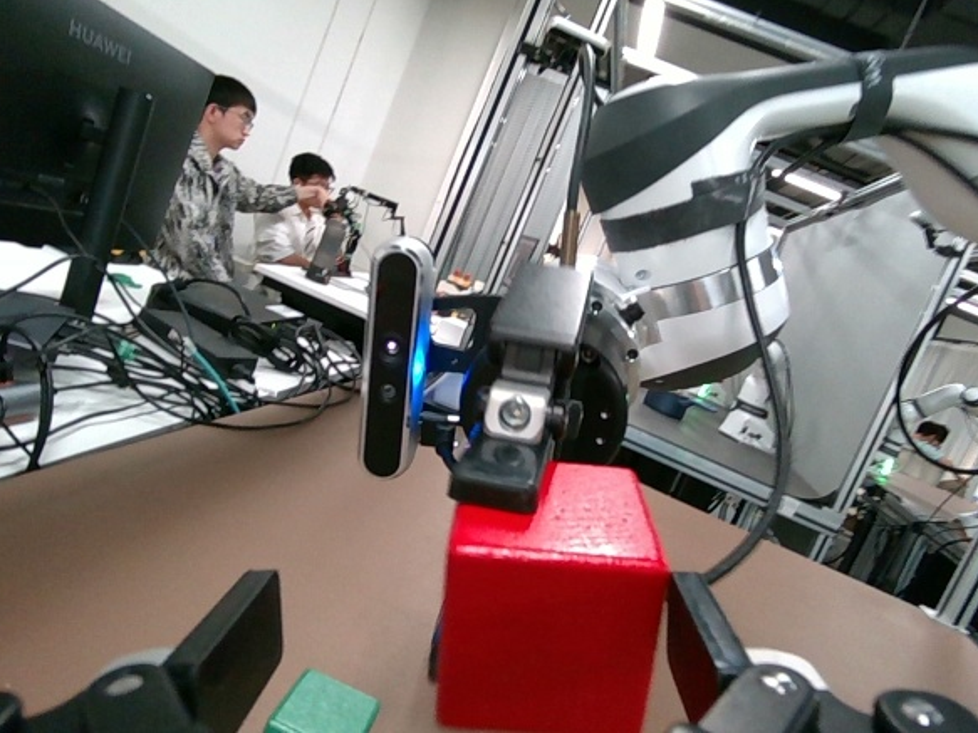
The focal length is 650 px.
1. Measure the sideways offset of the red block from the jaws.
2.0 cm right
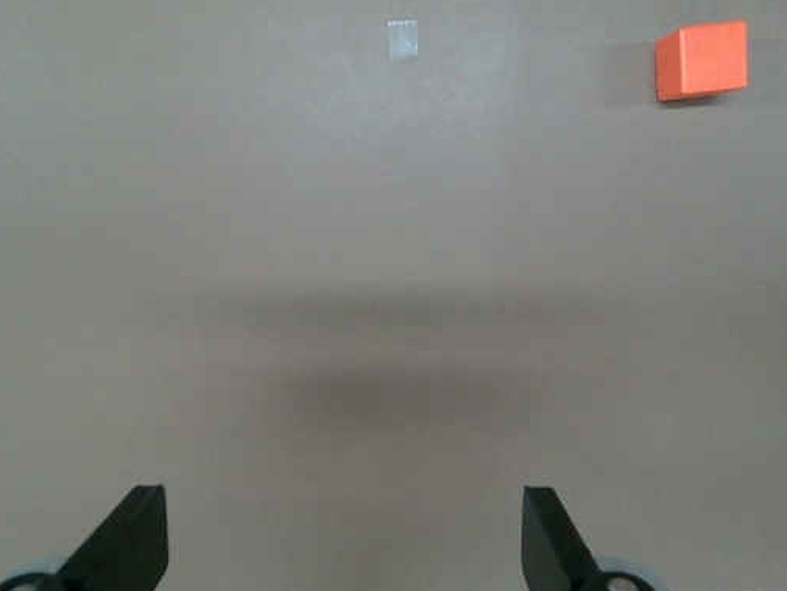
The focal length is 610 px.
2. Measure the sideways offset of the red block from the jaws.
25.2 cm right
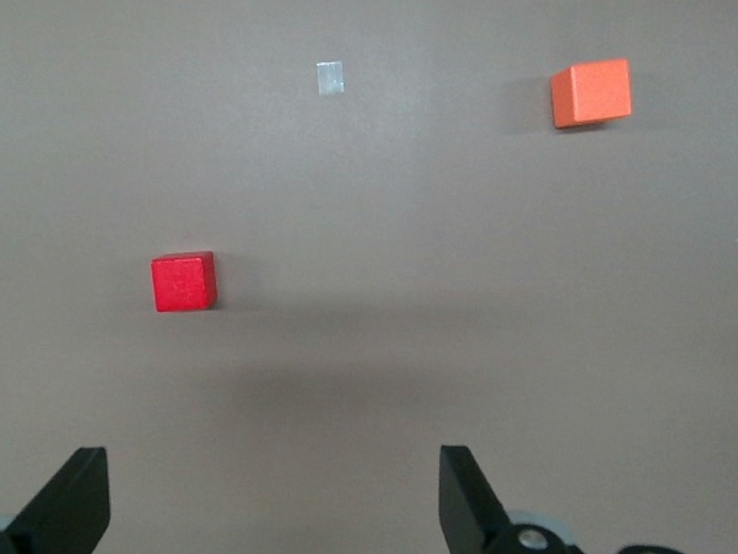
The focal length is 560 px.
3. Measure the sideways offset of the red block near [181, 276] from the jaws.
10.9 cm left
